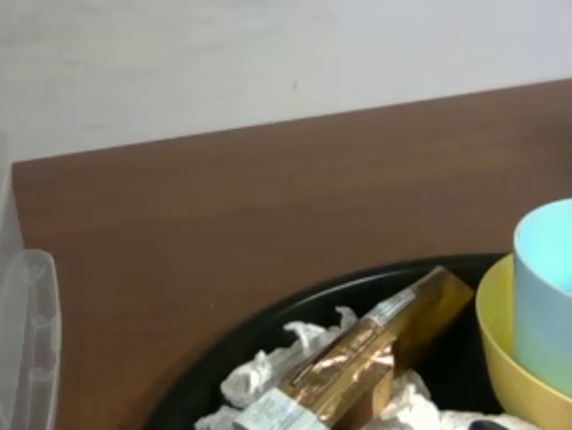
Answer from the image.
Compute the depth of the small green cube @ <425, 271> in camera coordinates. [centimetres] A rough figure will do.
No small green cube visible
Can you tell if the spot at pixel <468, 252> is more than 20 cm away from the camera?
Yes
